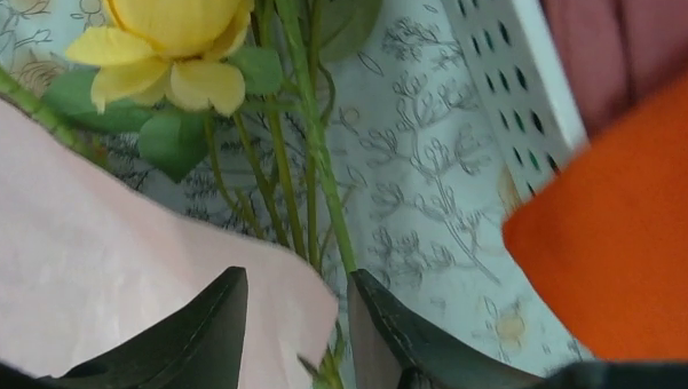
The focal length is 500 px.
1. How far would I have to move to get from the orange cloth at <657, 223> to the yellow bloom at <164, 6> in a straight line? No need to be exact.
about 0.15 meters
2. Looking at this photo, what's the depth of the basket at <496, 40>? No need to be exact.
about 0.17 meters
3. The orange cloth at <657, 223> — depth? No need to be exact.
about 0.13 meters
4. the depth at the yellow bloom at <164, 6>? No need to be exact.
about 0.15 meters
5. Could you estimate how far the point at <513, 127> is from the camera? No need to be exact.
about 0.19 meters
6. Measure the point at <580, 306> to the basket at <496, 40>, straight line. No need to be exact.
about 0.09 meters
